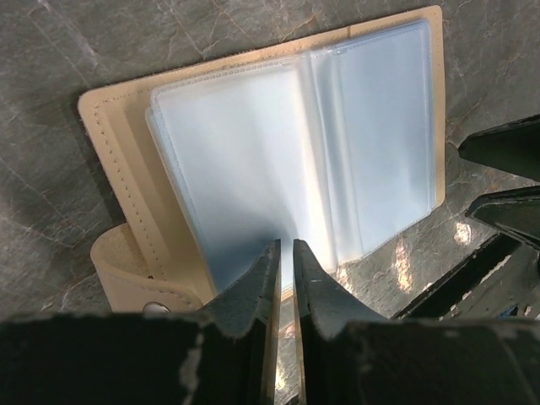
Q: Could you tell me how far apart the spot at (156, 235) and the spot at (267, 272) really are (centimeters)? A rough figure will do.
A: 4 centimeters
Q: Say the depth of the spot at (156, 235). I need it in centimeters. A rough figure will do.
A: 12 centimeters
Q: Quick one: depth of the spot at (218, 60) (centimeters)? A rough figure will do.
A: 12 centimeters
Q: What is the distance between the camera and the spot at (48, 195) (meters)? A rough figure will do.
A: 0.11 meters
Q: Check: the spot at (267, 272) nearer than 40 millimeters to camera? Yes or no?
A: no
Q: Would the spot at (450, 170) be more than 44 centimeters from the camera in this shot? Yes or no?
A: no
